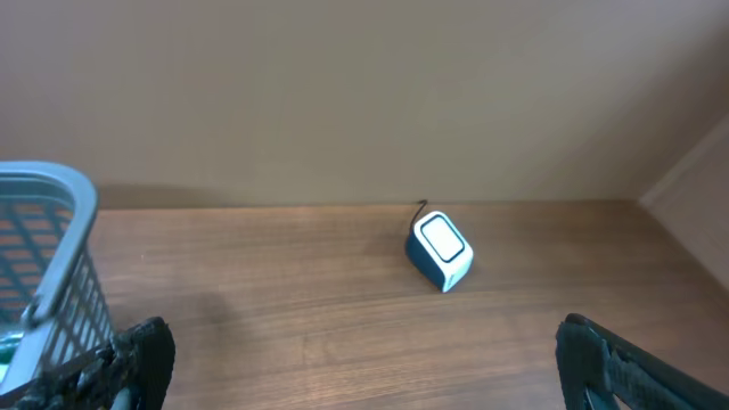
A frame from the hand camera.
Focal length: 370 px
**Question:** The basket @ (51, 296) closer than 220 mm to the fingertips?
**Answer:** No

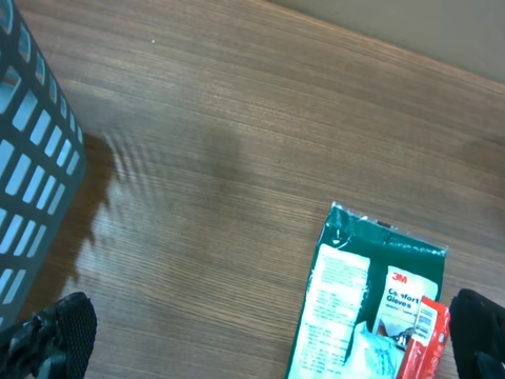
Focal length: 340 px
**Question:** The green packet @ (376, 268) closer than 600 mm to the fingertips?
**Answer:** Yes

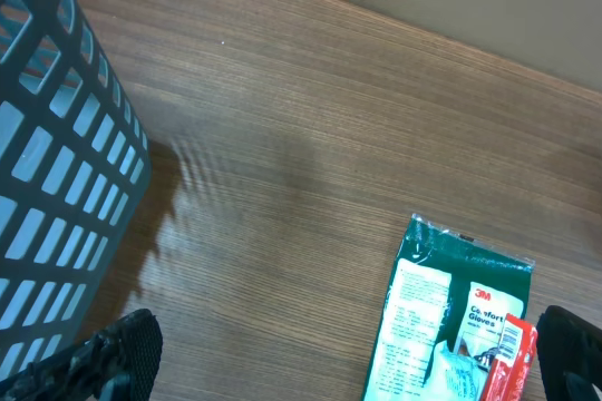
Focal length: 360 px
**Question:** The red packet @ (511, 363) closer than 100 mm to the fingertips?
**Answer:** No

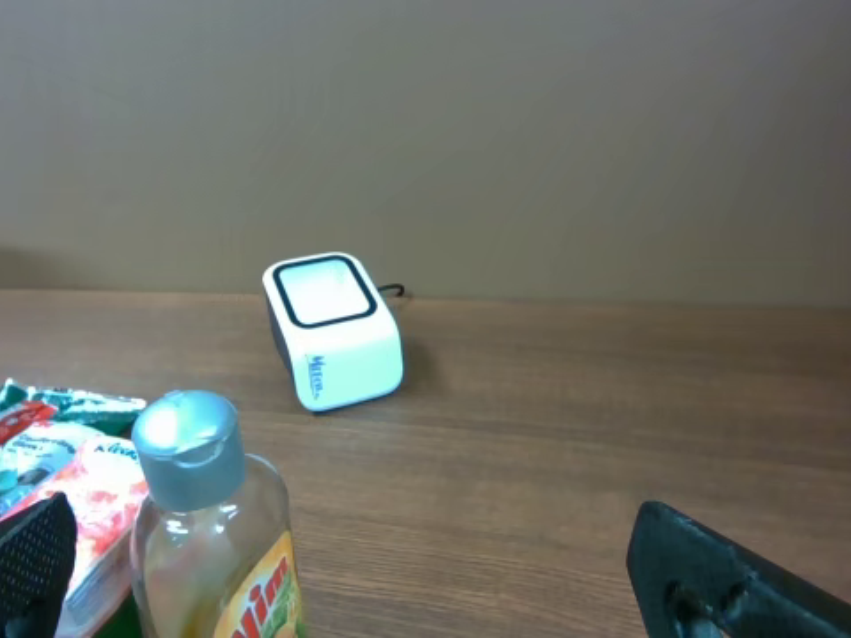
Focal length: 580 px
**Question:** The bottle @ (213, 578) closer than 40 mm to the fingertips?
**Answer:** No

